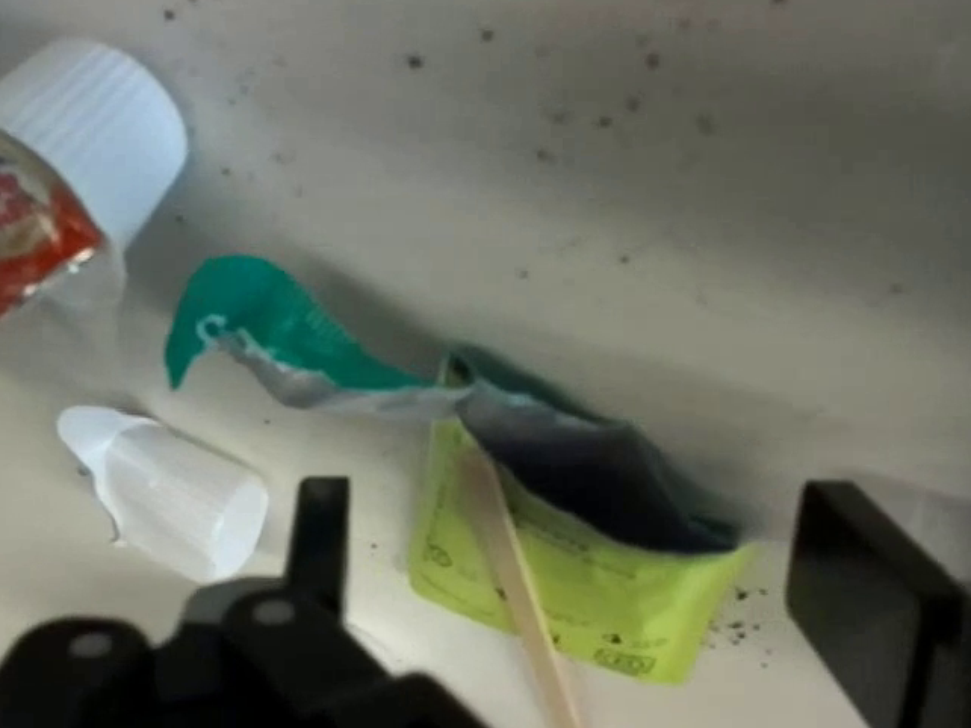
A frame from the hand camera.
[request] Suppose a haze effect is added that grows stronger toward the bottom of the picture; which of the ribbed white creamer cup or the yellow-green torn packet seen at 599,595 looks hazier?
[reply] the yellow-green torn packet
[request] Rotating the picture 90 degrees counterclockwise, which would sit farther right, the ribbed white creamer cup or the yellow-green torn packet seen at 599,595?
[reply] the yellow-green torn packet
[request] Suppose the ribbed white creamer cup stays put and the yellow-green torn packet seen at 599,595 is blown away from it. Would the yellow-green torn packet seen at 599,595 drift to the right in the photo?
[reply] yes
[request] Suppose a coordinate system puts the yellow-green torn packet seen at 599,595 at a higher x than the ribbed white creamer cup. Toward which image side, right or left, does x increase?
[reply] right
